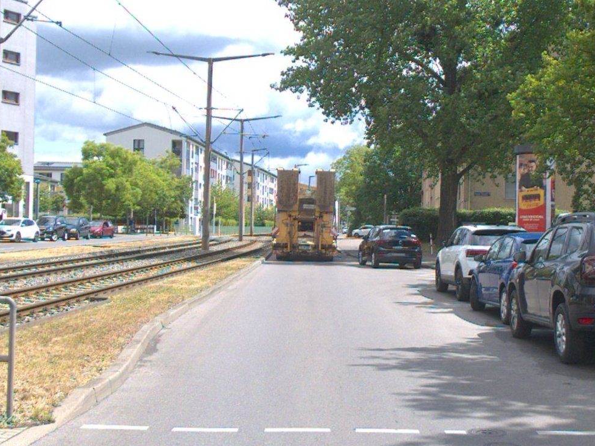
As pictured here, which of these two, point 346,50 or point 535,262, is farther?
point 346,50

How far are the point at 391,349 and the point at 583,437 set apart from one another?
209 inches

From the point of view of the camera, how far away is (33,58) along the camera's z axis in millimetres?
78263

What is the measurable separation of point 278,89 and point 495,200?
18364mm

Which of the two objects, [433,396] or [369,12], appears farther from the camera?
[369,12]

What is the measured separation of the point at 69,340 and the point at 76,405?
13.6 ft

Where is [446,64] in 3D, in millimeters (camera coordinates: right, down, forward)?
(7224, -7306, 47248)

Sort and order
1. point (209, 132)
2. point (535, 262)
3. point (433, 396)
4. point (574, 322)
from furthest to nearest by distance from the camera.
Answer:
point (209, 132), point (535, 262), point (574, 322), point (433, 396)

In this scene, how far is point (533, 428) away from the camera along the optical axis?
7.65 m

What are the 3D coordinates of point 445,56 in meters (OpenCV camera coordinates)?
(6.28, -6.75, 41.54)

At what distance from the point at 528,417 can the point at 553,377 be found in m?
2.27

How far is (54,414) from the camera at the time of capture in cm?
768

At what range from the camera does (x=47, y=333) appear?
12.9 m

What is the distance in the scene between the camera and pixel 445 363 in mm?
11216

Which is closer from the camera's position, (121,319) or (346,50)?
(121,319)

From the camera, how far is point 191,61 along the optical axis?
2049 inches

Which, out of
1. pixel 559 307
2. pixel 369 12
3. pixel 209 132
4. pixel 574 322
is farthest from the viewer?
pixel 209 132

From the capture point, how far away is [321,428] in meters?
7.63

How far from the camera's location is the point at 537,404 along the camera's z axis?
8589mm

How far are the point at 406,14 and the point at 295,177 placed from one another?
380 inches

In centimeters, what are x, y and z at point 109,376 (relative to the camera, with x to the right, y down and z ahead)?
(-176, 138, 931)

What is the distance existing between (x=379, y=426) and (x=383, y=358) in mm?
3898

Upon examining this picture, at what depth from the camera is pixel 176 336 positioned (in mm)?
13557
